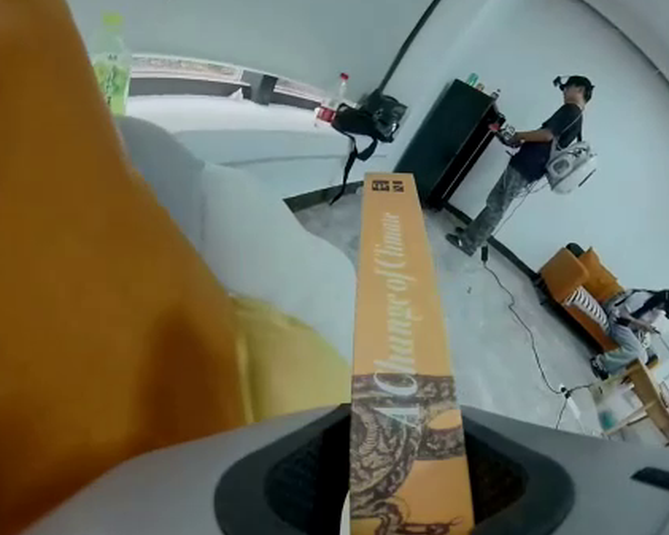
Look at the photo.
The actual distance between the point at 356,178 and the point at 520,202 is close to 1.79 m.
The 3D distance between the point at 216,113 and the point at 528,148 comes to 1.75 m.
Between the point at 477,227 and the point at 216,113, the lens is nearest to the point at 216,113.
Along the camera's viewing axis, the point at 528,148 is 1.20 m out.
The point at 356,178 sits 1.40 m from the camera.
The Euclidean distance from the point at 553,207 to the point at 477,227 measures 1.17 m.
